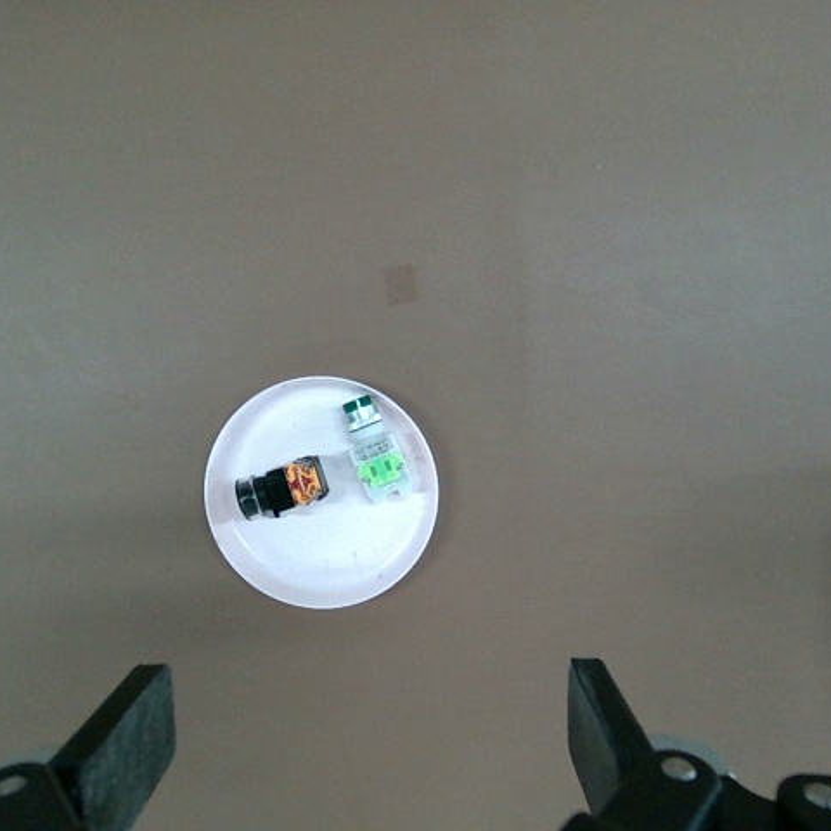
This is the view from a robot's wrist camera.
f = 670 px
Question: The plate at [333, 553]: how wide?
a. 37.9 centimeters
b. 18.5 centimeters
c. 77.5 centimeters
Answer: b. 18.5 centimeters

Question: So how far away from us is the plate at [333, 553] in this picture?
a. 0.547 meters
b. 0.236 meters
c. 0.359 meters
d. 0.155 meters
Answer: a. 0.547 meters

